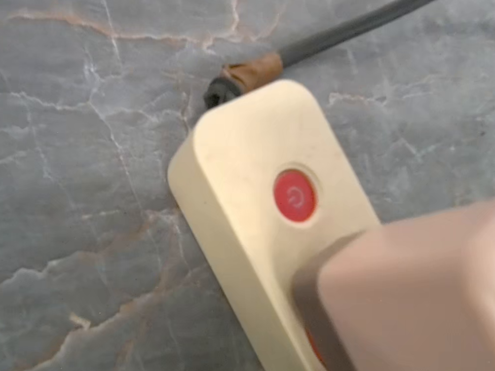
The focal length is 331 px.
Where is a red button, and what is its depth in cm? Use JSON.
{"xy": [296, 195], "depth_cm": 9.4}
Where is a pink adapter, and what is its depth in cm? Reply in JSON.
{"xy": [454, 335], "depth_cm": 5.0}
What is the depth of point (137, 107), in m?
0.114
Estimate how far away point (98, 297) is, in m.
0.100
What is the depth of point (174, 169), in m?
0.102
